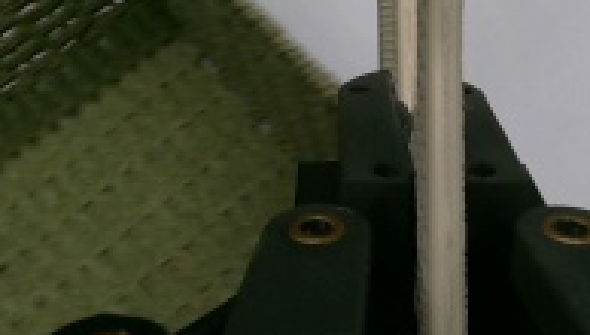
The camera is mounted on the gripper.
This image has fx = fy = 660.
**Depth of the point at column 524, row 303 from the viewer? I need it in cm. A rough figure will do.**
7

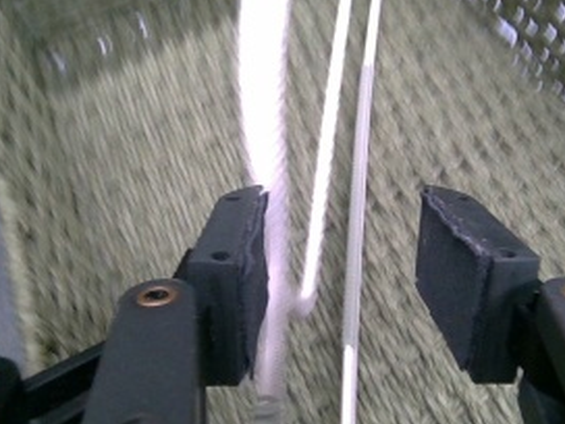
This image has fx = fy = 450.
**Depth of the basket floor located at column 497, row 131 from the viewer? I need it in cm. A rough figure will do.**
23

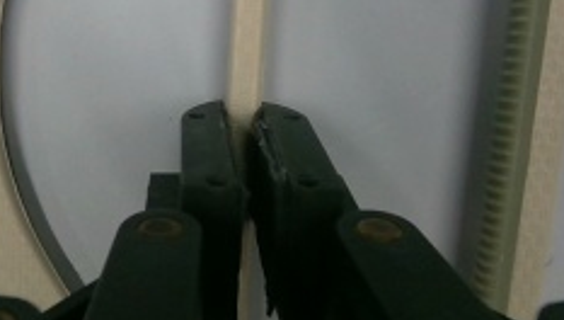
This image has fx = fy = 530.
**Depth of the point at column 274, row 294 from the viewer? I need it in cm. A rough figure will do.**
8

